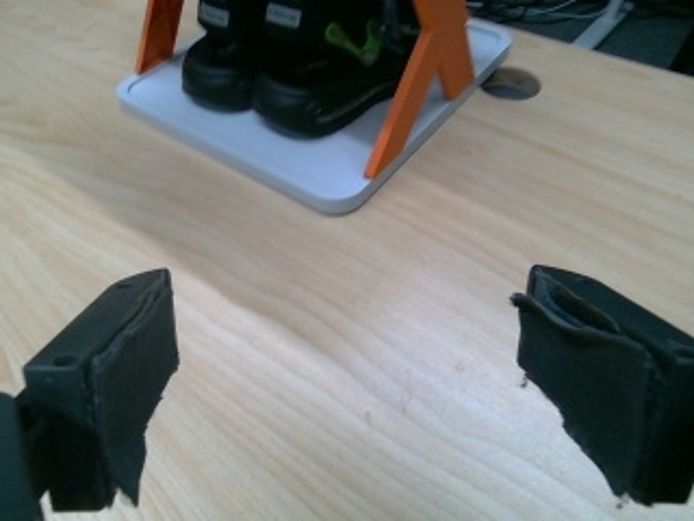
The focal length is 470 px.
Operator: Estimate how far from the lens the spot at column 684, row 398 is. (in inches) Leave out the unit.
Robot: 2.6
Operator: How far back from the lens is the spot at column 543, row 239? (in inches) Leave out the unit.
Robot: 11.5
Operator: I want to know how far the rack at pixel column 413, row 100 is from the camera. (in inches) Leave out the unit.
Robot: 11.8
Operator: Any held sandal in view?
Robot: No
